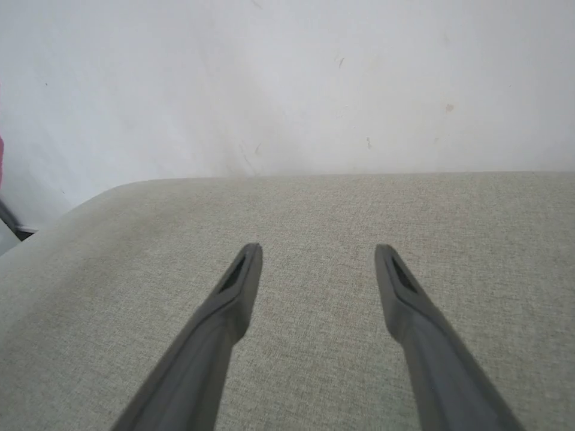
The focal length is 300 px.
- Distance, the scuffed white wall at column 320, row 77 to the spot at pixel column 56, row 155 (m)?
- 0.915 metres
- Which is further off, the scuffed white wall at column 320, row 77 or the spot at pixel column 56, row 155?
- the spot at pixel column 56, row 155
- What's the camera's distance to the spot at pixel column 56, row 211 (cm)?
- 123.2 centimetres
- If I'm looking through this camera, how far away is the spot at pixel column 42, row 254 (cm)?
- 40.3 centimetres
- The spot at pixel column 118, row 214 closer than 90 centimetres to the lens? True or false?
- true
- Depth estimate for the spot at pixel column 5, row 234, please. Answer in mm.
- 1424 millimetres
